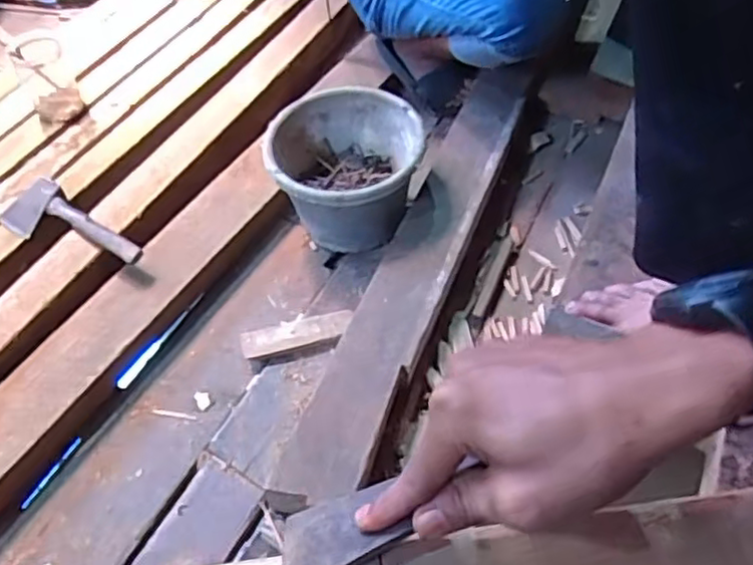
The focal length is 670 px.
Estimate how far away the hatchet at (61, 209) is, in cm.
116.5
